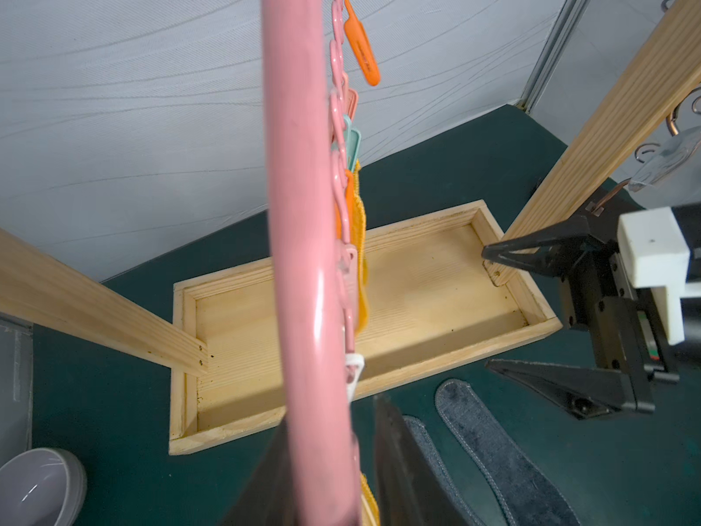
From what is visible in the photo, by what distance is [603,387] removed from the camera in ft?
0.62

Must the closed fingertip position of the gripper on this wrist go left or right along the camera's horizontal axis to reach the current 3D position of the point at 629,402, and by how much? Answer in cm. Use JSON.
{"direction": "right", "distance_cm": 16.8}

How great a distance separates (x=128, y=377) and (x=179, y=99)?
0.41 m

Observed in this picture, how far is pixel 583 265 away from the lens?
250 mm

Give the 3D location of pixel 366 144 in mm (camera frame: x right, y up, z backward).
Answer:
(35, 242, -634)

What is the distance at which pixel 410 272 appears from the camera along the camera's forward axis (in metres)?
0.54

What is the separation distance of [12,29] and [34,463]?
47.6 centimetres

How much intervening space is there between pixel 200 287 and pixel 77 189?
208mm

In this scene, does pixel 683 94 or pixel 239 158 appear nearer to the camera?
pixel 683 94

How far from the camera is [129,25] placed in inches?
11.56

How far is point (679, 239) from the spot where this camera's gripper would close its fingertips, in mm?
189

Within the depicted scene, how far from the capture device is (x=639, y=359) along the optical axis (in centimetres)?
19.4

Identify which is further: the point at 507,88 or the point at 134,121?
the point at 507,88

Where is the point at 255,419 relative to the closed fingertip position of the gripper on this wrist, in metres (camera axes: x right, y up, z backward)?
(-0.125, -0.146, -0.299)

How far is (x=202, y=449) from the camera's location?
42.7 centimetres

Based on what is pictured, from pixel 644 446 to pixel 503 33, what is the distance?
69.4cm

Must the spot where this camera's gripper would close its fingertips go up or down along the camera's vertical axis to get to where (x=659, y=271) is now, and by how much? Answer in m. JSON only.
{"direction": "up", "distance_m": 0.044}

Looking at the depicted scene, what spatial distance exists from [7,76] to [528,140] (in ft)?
2.83

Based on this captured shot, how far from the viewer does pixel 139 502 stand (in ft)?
1.32

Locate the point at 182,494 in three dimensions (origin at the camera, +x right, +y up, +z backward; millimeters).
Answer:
(-230, -294, -405)

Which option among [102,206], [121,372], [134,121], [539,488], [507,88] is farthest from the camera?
[507,88]

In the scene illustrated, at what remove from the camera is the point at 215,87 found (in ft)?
1.25

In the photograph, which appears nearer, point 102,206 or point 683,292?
point 683,292

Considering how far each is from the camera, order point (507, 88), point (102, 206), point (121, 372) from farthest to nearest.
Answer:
point (507, 88), point (121, 372), point (102, 206)

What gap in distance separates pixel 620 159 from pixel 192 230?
0.61 metres

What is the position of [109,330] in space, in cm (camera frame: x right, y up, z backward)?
(-22.7, -5.9, -27.4)

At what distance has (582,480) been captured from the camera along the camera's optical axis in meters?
0.40
